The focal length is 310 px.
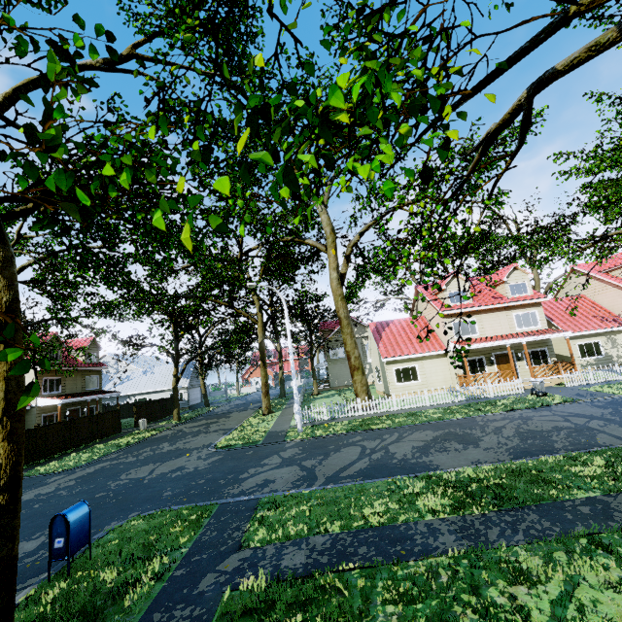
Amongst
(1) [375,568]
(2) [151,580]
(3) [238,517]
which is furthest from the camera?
(3) [238,517]

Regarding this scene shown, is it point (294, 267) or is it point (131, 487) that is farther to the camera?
point (294, 267)

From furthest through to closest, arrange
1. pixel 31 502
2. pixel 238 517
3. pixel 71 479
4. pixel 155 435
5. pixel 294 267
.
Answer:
pixel 294 267 → pixel 155 435 → pixel 71 479 → pixel 31 502 → pixel 238 517

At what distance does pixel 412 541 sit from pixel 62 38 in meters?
8.12

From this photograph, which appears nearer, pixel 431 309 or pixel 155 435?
pixel 155 435

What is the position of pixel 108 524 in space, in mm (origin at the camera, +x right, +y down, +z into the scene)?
(-5808, 6114, 8914)

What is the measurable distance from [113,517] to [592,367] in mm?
32631

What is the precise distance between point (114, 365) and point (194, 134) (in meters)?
53.3

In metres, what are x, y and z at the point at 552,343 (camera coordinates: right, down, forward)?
(21.08, 2.84, 27.14)

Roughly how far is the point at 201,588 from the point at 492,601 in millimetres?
4708

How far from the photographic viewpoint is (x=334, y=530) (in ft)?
22.5

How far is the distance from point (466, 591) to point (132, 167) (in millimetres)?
6754

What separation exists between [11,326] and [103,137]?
171 cm

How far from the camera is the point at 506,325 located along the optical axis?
2473cm

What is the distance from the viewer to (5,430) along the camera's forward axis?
4.26m

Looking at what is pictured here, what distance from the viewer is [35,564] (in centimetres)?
725

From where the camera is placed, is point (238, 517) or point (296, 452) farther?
point (296, 452)

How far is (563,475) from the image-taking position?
7.99 metres

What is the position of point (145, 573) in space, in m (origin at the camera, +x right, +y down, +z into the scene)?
(-3.28, 5.20, 6.15)

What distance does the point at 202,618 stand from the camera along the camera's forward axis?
15.8ft

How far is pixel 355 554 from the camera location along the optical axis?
5.80 meters

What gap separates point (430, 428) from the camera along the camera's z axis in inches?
593

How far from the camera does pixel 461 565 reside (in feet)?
16.9
